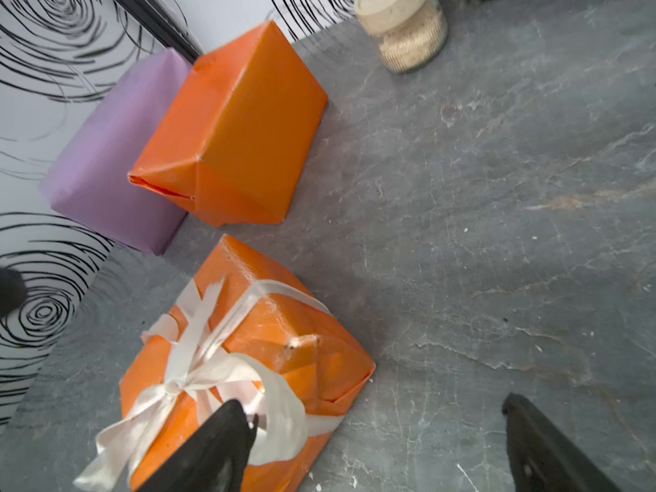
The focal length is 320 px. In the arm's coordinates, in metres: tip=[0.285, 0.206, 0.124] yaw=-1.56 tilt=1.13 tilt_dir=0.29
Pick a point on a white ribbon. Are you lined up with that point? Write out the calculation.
White ribbon: at (200, 368)
Going straight down, the gripper lands at: (481, 435)
Offset right in the picture: about -0.135 m
Offset up in the picture: about 0.028 m
Picture right, in the arm's axes = (cos(yaw), sin(yaw)) = (cos(-1.56), sin(-1.56)) = (0.011, -1.000)
Picture up, in the arm's axes = (-sin(yaw), cos(yaw)) = (1.000, 0.011)
Move = offset right * picture right + offset up * picture up = -0.135 * (0.011, -1.000) + 0.028 * (1.000, 0.011) = (0.027, 0.135) m
Target = tip + move = (0.285, 0.206) + (0.027, 0.135) = (0.312, 0.341) m
Distance to move = sqrt(0.027^2 + 0.135^2) = 0.138 m
Lined up (within 0.02 m)? 0.138 >= 0.02, so no
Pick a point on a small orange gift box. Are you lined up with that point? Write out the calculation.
Small orange gift box: at (222, 159)
Going straight down, the gripper lands at: (481, 435)
Offset right in the picture: about -0.176 m
Offset up in the picture: about 0.200 m
Picture right, in the arm's axes = (cos(yaw), sin(yaw)) = (cos(-1.56), sin(-1.56)) = (0.011, -1.000)
Picture up, in the arm's axes = (-sin(yaw), cos(yaw)) = (1.000, 0.011)
Move = offset right * picture right + offset up * picture up = -0.176 * (0.011, -1.000) + 0.200 * (1.000, 0.011) = (0.198, 0.178) m
Target = tip + move = (0.285, 0.206) + (0.198, 0.178) = (0.483, 0.384) m
Distance to move = sqrt(0.198^2 + 0.178^2) = 0.266 m
Lined up (within 0.02 m)? 0.266 >= 0.02, so no
